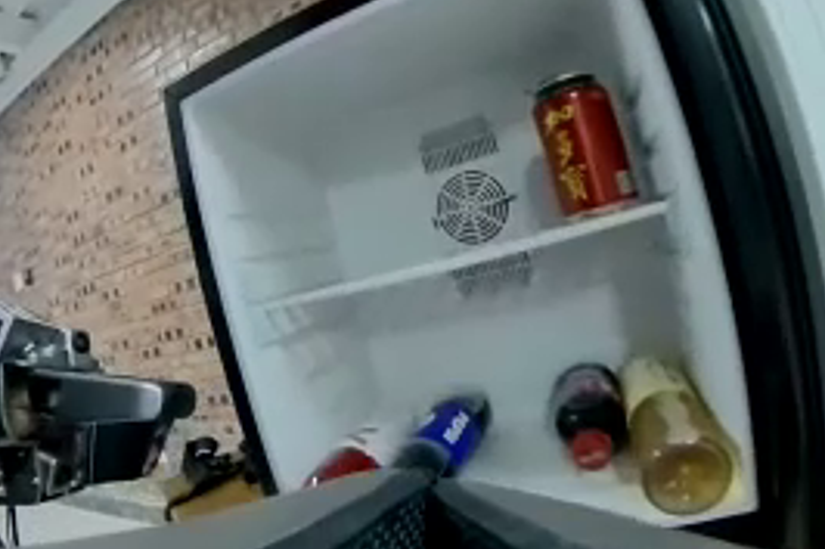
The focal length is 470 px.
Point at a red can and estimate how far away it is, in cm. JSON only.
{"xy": [572, 107], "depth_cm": 40.8}
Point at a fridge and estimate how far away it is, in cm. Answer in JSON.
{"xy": [386, 246], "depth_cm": 63.3}
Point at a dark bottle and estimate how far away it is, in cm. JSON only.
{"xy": [584, 404], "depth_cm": 43.7}
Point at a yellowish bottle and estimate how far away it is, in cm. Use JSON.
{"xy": [680, 454], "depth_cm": 31.2}
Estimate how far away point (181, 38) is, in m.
1.892
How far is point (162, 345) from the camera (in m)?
2.028
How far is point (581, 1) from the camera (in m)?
0.417
